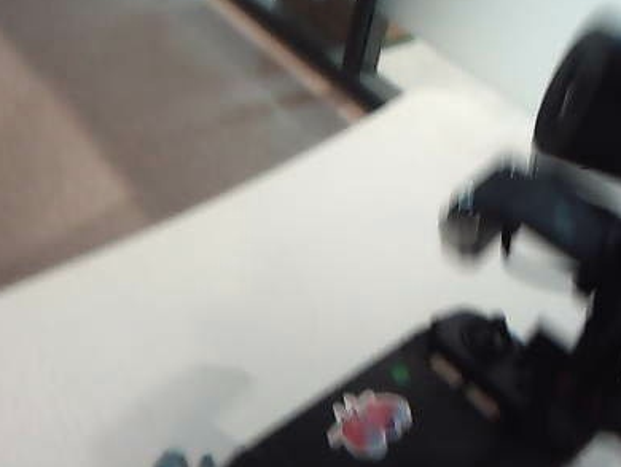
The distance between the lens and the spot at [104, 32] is 195 centimetres.
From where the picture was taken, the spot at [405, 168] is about 62 centimetres away.
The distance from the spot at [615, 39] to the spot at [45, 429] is 34 centimetres.
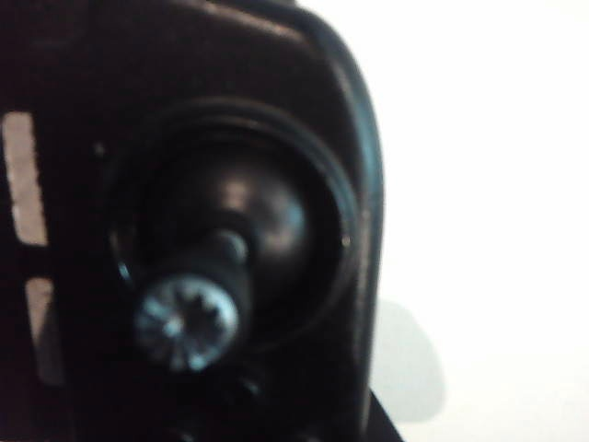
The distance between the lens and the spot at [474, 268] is 10 centimetres.
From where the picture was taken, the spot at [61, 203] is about 6 centimetres away.
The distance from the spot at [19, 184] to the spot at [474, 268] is 9 centimetres.
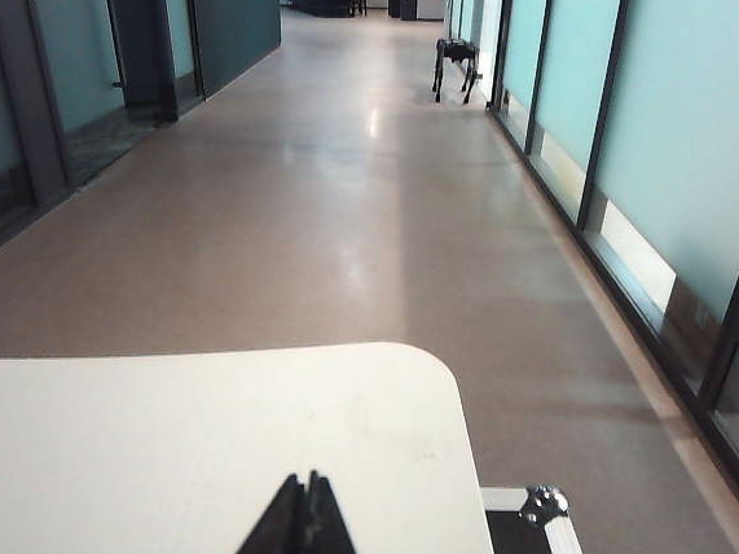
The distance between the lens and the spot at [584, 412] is 142 centimetres.
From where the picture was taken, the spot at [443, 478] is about 31 centimetres away.
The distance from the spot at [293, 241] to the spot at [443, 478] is 198 centimetres.
